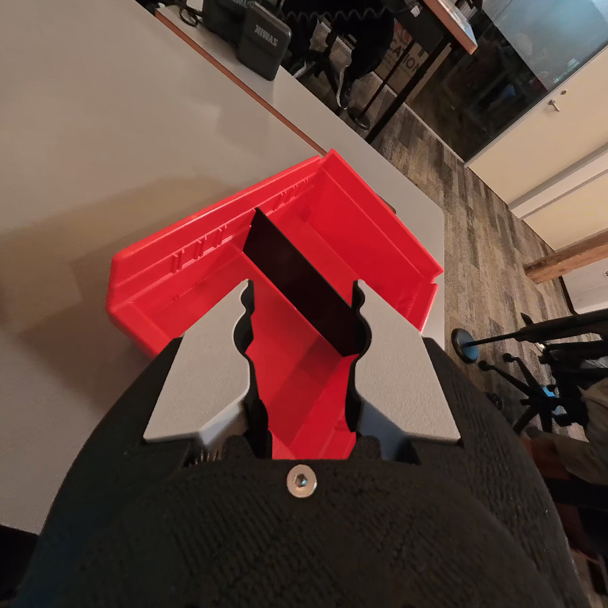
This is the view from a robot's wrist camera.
1. Estimate the camera's range to the point at (576,350). Tell me briefly.
About 145.1 cm.
2. which one closer to camera, the point at (5,606) or the point at (81,296)? Tell me briefly.
Looks like the point at (5,606).
3. Which one is closer to the lens, the point at (270,258) or the point at (503,178), in this image? Answer in a sentence.
The point at (270,258) is the nearer one.
